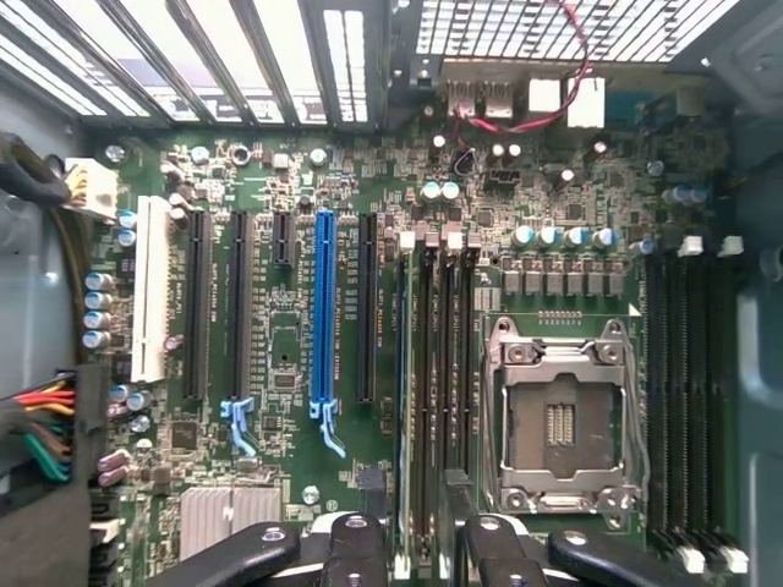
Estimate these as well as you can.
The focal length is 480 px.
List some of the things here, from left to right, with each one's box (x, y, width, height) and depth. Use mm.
- multicolored cable bundle: [0, 374, 76, 109]; 198 mm
- green computer motherboard: [93, 119, 642, 467]; 242 mm
- silver metal heatsink: [180, 487, 101, 73]; 224 mm
- red black wire: [454, 0, 137, 144]; 210 mm

